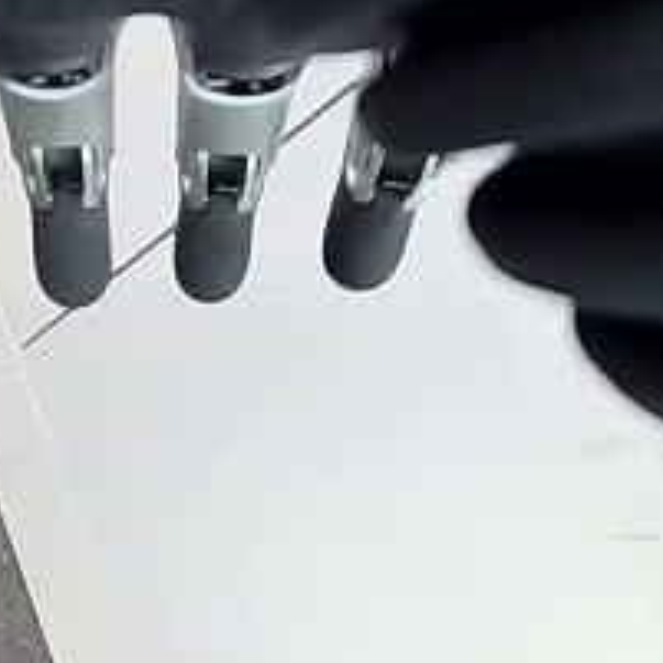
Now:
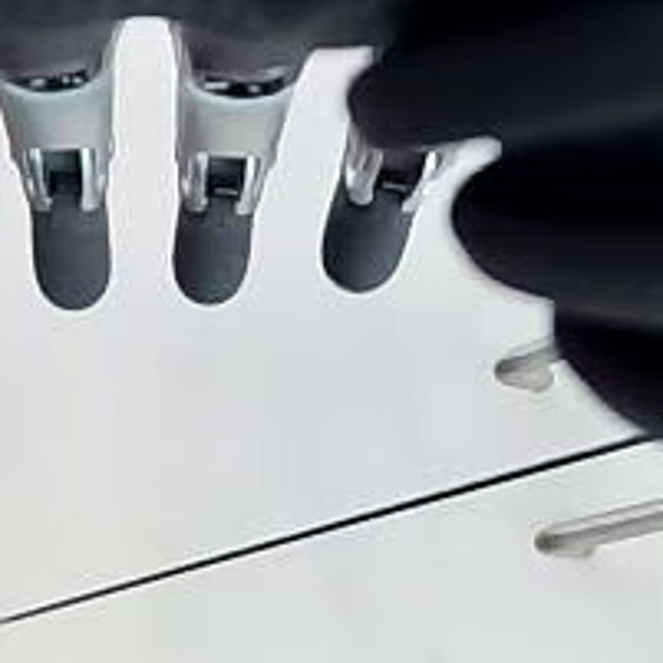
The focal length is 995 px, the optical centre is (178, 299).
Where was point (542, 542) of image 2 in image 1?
hidden
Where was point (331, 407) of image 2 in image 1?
hidden
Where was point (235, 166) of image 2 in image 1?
on the gripper
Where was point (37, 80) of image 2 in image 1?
on the gripper
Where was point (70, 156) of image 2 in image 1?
on the gripper
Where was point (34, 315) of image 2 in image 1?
out of view
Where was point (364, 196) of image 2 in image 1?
on the gripper
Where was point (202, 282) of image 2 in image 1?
on the gripper
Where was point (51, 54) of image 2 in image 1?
on the gripper
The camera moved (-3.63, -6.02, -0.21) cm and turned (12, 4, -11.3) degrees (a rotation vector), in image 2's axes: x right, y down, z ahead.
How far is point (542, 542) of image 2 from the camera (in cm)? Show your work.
Same point in image 1: hidden, so can't triangulate
Depth: about 35.1 cm
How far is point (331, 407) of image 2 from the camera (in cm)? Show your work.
Same point in image 1: hidden, so can't triangulate
Depth: about 42.7 cm
